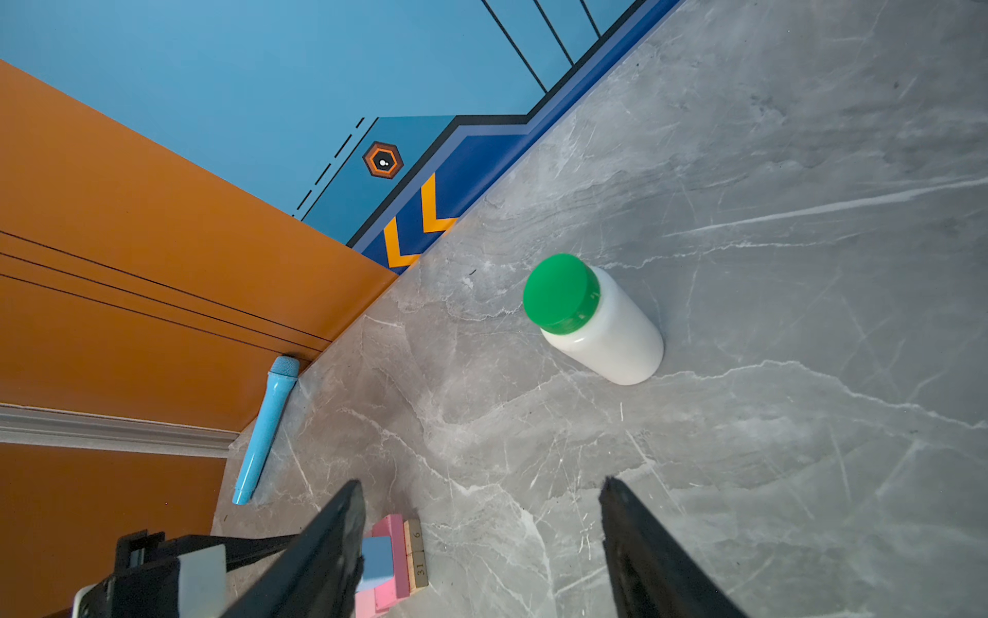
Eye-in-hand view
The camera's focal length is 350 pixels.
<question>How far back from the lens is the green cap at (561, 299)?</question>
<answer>Roughly 180 millimetres.</answer>
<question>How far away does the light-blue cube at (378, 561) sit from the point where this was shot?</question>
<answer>Roughly 288 millimetres.</answer>
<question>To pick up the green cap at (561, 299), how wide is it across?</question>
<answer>Roughly 40 millimetres.</answer>
